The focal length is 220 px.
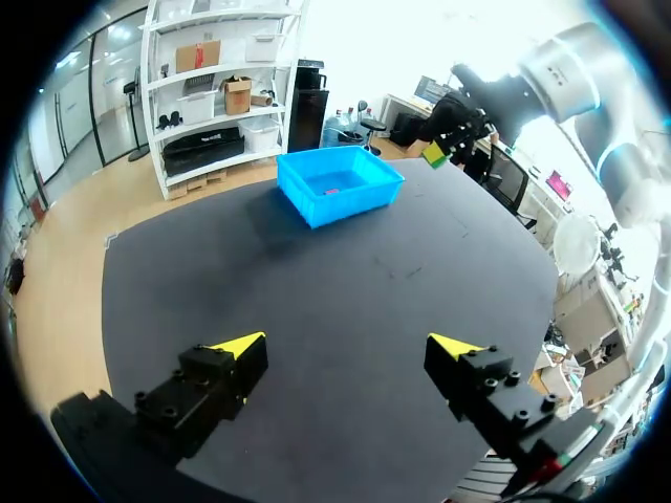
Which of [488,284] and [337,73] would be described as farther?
[337,73]

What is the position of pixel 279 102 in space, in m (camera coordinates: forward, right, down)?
(1.539, -0.585, -1.366)

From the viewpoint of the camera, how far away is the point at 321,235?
387 mm

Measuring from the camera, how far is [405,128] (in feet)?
8.230

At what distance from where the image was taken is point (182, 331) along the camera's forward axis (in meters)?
0.227

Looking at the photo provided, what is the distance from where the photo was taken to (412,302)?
336mm

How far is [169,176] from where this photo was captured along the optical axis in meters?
1.247

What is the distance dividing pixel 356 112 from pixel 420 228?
2286 millimetres

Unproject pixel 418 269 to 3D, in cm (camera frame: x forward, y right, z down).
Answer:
(38.1, 13.1, 2.4)

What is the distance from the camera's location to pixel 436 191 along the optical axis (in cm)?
59.8

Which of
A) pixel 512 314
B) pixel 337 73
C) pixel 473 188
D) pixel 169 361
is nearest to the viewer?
pixel 169 361

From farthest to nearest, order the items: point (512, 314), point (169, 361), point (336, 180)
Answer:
1. point (336, 180)
2. point (512, 314)
3. point (169, 361)

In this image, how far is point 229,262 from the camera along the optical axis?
0.314 metres

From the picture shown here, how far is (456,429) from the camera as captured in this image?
209mm

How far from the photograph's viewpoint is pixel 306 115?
172.0 cm

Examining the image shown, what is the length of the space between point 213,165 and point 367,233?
1.651 meters

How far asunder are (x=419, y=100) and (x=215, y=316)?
10.795ft

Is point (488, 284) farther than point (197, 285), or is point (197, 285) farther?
point (488, 284)

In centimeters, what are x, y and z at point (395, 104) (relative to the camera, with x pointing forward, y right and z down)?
(238.3, 66.9, -203.4)

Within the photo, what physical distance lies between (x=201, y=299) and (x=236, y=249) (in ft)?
0.334

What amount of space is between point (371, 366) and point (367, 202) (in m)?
0.306

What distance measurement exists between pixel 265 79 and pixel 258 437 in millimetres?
2298

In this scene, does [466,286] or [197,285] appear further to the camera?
[466,286]
